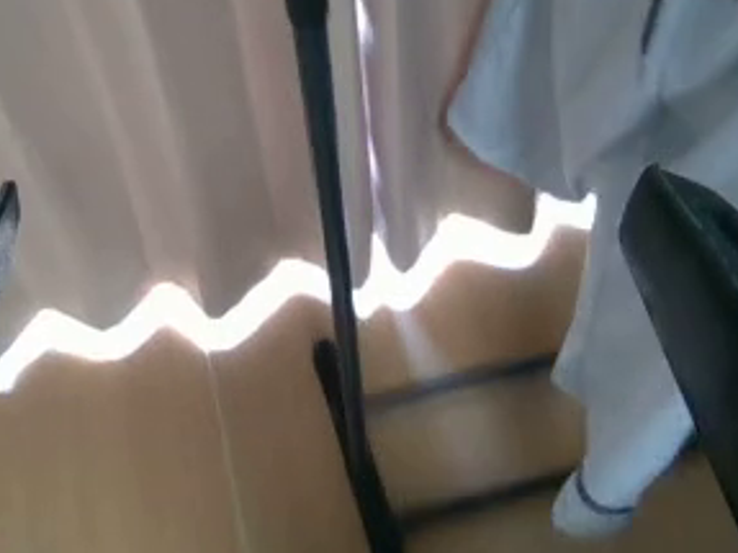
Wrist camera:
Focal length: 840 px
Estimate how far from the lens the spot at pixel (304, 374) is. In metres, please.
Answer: 1.215 metres
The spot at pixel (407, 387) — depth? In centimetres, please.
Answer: 118.2 centimetres
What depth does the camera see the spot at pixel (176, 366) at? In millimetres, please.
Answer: 1231 millimetres
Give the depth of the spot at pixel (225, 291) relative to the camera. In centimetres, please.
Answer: 124.8 centimetres
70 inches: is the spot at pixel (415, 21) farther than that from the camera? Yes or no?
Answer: No
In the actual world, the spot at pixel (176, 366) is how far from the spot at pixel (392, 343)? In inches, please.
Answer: 12.6 inches
